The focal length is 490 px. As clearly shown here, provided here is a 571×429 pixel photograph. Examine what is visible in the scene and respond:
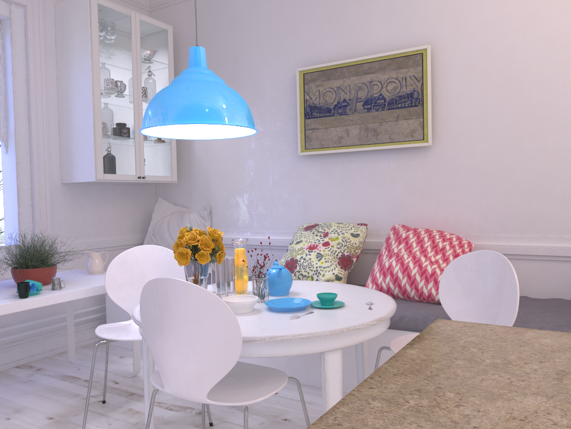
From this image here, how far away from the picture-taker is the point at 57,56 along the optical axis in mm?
3650

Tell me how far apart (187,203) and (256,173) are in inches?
30.5

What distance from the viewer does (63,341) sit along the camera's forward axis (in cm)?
369

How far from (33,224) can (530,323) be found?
322cm

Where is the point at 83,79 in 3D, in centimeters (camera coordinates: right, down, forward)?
(-143, -96, 351)

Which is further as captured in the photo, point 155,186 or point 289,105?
point 155,186

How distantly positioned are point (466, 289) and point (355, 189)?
4.64ft

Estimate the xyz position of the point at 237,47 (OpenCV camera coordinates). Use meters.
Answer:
(-0.39, -1.34, 3.96)

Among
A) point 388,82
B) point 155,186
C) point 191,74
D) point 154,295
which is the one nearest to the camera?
point 154,295

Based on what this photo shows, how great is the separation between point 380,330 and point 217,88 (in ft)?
4.12

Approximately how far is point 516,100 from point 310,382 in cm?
205

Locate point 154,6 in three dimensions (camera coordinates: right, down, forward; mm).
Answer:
(-1168, -1843, 4399)

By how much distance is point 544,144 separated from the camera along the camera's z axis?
285 centimetres

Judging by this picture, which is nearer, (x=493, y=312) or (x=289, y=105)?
(x=493, y=312)

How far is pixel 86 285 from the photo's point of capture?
9.20ft

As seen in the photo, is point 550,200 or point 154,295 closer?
point 154,295

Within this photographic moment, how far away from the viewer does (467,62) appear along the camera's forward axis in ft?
10.0

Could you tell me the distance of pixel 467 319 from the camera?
7.13 ft

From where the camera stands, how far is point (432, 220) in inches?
126

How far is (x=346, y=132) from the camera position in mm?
3423

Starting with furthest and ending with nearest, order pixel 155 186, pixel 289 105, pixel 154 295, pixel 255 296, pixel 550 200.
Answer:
pixel 155 186 > pixel 289 105 > pixel 550 200 > pixel 255 296 > pixel 154 295

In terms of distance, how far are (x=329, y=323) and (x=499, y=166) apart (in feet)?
5.82

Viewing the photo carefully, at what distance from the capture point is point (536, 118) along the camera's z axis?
287 centimetres
